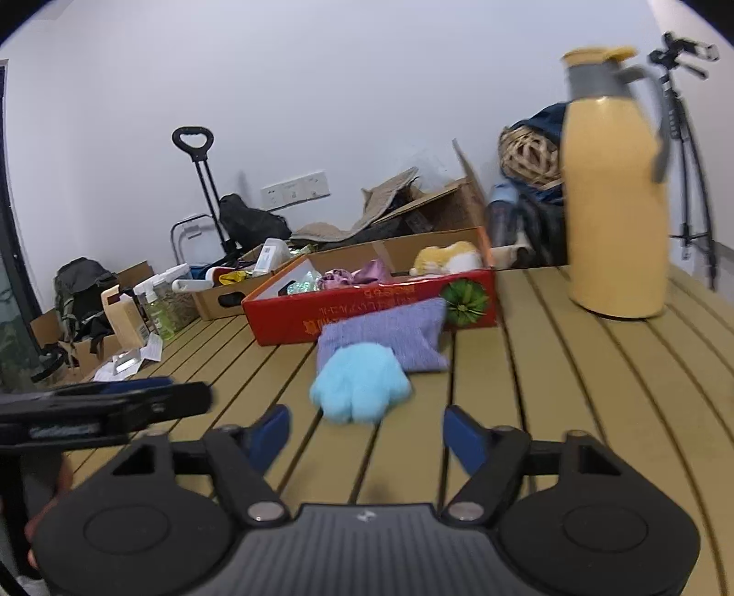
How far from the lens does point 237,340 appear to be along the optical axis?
0.515 meters

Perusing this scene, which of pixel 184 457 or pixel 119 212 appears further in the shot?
pixel 119 212

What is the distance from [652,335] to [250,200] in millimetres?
1254

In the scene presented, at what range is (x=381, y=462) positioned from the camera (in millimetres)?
238

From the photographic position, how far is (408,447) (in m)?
0.245

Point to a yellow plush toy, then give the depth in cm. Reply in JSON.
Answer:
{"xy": [452, 257], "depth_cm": 46.9}

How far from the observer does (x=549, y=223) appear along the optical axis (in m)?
0.486

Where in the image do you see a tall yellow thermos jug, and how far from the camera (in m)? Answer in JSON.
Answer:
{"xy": [615, 193], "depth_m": 0.261}

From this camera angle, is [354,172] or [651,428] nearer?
[651,428]

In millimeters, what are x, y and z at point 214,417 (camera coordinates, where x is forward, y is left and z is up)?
(334, 166, -93)

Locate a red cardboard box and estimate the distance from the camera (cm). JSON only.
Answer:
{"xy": [367, 308], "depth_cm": 39.3}

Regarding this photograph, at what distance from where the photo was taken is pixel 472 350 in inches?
13.44

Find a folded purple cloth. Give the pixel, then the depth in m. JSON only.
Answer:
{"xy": [390, 333], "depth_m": 0.335}

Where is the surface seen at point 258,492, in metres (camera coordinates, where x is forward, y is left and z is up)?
(0.061, 0.022, -0.033)

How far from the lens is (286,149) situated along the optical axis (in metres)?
1.042

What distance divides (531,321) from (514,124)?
0.751 meters

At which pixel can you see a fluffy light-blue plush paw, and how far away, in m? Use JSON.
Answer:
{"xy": [360, 384], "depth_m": 0.289}

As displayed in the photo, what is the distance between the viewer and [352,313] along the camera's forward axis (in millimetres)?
401

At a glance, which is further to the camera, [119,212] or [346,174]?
[119,212]

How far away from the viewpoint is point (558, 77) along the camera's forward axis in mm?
721

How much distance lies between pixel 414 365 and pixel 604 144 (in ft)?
1.008

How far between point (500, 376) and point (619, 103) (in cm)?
31.8
